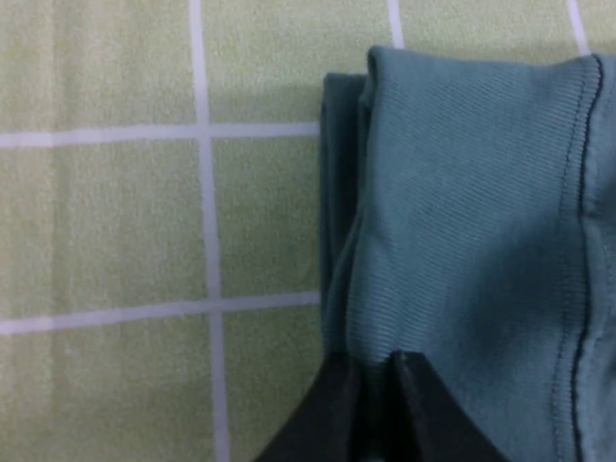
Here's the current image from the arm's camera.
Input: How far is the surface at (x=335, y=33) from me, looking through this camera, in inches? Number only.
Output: 6.2
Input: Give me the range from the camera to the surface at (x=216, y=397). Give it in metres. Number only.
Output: 0.129
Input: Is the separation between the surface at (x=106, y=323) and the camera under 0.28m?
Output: Yes.
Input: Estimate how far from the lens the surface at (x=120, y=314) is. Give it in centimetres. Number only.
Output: 13.3
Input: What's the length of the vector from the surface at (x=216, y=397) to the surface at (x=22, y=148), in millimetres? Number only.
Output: 70
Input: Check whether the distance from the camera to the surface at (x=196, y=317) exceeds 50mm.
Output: Yes.
